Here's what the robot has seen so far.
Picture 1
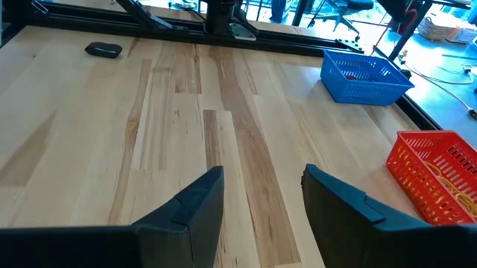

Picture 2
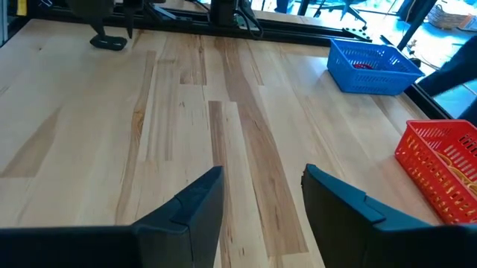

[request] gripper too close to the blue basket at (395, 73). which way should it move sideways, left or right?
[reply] Left
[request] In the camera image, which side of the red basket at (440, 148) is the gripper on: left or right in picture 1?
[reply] Left
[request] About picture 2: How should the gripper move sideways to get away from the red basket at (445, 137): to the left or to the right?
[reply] Left
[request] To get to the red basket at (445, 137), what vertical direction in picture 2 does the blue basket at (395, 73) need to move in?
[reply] Down
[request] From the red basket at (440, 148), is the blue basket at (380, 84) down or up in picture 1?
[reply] Up
